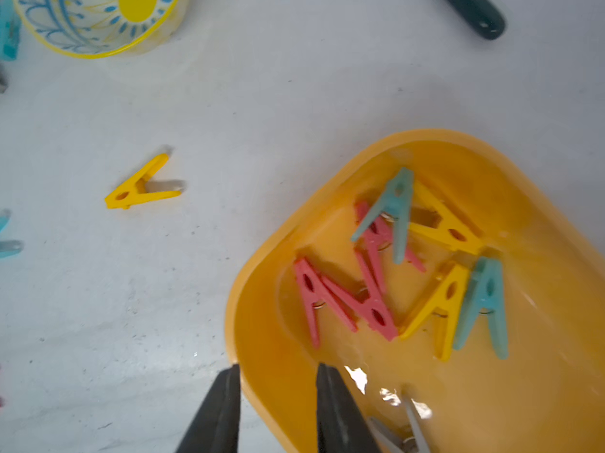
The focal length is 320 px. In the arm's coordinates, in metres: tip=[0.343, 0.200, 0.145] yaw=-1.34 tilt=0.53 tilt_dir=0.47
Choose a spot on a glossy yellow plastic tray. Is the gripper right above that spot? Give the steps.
Glossy yellow plastic tray: at (603, 409)
Where the gripper would land: (307, 295)
Offset right in the image ~ 0.175 m
Offset up in the image ~ -0.059 m
Image right, in the arm's axes = (cos(yaw), sin(yaw)) = (cos(-1.34), sin(-1.34)) = (0.229, -0.973)
Image up, in the arm's axes = (-sin(yaw), cos(yaw)) = (0.973, 0.229)
Move = offset right * image right + offset up * image up = 0.175 * (0.229, -0.973) + (-0.059) * (0.973, 0.229) = (-0.017, -0.184) m
New position = tip + move = (0.343, 0.200) + (-0.017, -0.184) = (0.326, 0.016) m
Distance to move = sqrt((-0.017)**2 + (-0.184)**2) = 0.185 m
Lined up (within 0.02 m)? 0.185 >= 0.02, so no
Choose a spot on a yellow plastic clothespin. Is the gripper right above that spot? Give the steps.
Yellow plastic clothespin: at (131, 194)
Where the gripper would land: (307, 295)
Offset right in the image ~ -0.128 m
Offset up in the image ~ 0.061 m
Image right, in the arm's axes = (cos(yaw), sin(yaw)) = (cos(-1.34), sin(-1.34)) = (0.229, -0.973)
Image up, in the arm's axes = (-sin(yaw), cos(yaw)) = (0.973, 0.229)
Move = offset right * image right + offset up * image up = -0.128 * (0.229, -0.973) + 0.061 * (0.973, 0.229) = (0.030, 0.139) m
New position = tip + move = (0.343, 0.200) + (0.030, 0.139) = (0.373, 0.339) m
Distance to move = sqrt(0.030**2 + 0.139**2) = 0.142 m
Lined up (within 0.02 m)? 0.142 >= 0.02, so no
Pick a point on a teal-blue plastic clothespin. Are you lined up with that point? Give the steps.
Teal-blue plastic clothespin: at (484, 296)
Where the gripper would land: (307, 295)
Offset right in the image ~ 0.104 m
Offset up in the image ~ 0.003 m
Image right, in the arm's axes = (cos(yaw), sin(yaw)) = (cos(-1.34), sin(-1.34)) = (0.229, -0.973)
Image up, in the arm's axes = (-sin(yaw), cos(yaw)) = (0.973, 0.229)
Move = offset right * image right + offset up * image up = 0.104 * (0.229, -0.973) + 0.003 * (0.973, 0.229) = (0.027, -0.101) m
New position = tip + move = (0.343, 0.200) + (0.027, -0.101) = (0.370, 0.099) m
Distance to move = sqrt(0.027**2 + (-0.101)**2) = 0.105 m
Lined up (within 0.02 m)? 0.105 >= 0.02, so no
